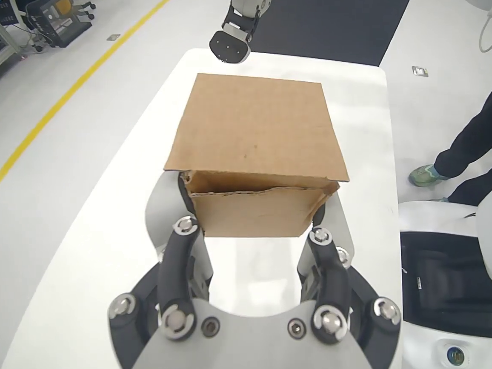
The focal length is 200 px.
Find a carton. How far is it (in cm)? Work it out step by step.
Position in the image: (255, 150)
Opposite edges: (170, 152), (344, 164)
Size in pixels = √((344 - 170)² + (164 - 152)²) = 174 px
True size ≈ 8.0 cm
Depth = focal length × true size / size in pixels = 200 × 8.0 / 174 = 9.2 cm
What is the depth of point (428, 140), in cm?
127.6
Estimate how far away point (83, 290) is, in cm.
32.6
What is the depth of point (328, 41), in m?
1.009
